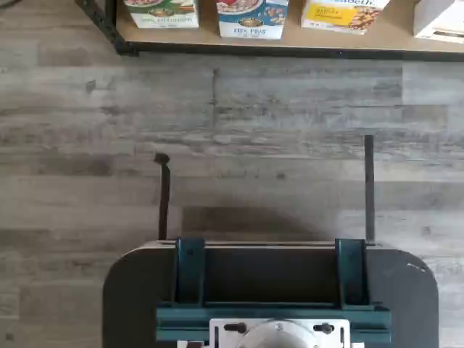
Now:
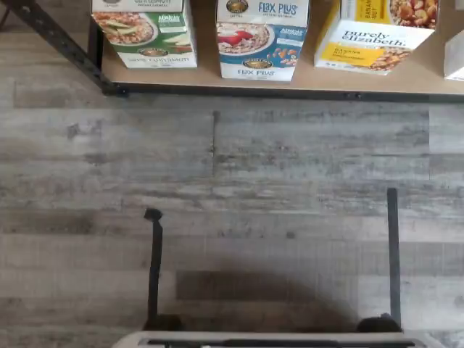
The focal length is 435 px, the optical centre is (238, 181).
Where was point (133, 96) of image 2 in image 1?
[143, 54]
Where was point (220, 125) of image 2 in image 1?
[219, 81]
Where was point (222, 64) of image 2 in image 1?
[220, 23]
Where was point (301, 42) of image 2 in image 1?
[286, 1]
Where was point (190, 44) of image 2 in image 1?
[193, 5]
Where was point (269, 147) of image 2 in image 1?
[262, 100]
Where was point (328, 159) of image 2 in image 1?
[313, 109]
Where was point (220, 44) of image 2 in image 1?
[218, 4]
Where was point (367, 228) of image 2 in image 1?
[347, 169]
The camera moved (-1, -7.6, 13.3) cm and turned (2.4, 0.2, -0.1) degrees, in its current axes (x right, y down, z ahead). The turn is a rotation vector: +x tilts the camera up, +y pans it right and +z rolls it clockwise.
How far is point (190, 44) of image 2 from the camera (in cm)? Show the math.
Match in image 1: (193, 5)
Lens distortion: small
With the camera's turn undone = (193, 5) rotated by (-2.4, -0.2, 0.1) degrees = (192, 26)
Shift in y = 26 − 44 = -18 px
Pixels from centre = 26 − 181 = -155 px
Depth = (focal length × move down − pixels from centre × move ahead) / shift = (435 × (-7.6) − (-155) × 13.3) / (-18) = (-3306 − (-2061.5)) / (-18) = -1244.5 / (-18) = 69.1 cm
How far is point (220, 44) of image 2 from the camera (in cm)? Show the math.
Match in image 1: (218, 4)
Lens distortion: small
With the camera's turn undone = (218, 4) rotated by (-2.4, -0.2, 0.1) degrees = (217, 25)
Shift in y = 25 − 44 = -19 px
Pixels from centre = 25 − 181 = -156 px
Depth = (focal length × move down − pixels from centre × move ahead) / shift = (435 × (-7.6) − (-156) × 13.3) / (-19) = (-3306 − (-2074.8)) / (-19) = -1231.2 / (-19) = 64.8 cm
